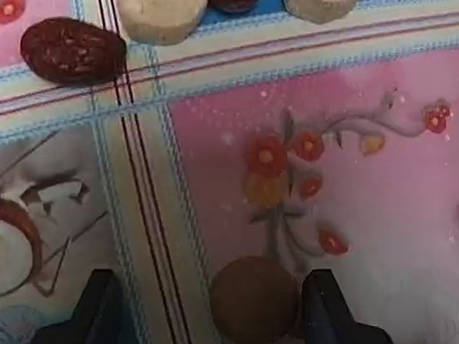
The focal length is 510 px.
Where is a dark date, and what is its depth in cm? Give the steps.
Pixel: (71, 52)
Edge pixels: (20, 51), (126, 51)
Span in pixels = 126 - 20 = 106 px
Physical span ≈ 3.0 cm
Depth = focal length · physical span / span in pixels = 510 · 3.0 / 106 = 14.4 cm
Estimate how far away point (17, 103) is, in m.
0.141
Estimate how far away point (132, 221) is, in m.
0.132
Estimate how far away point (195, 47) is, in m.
0.149
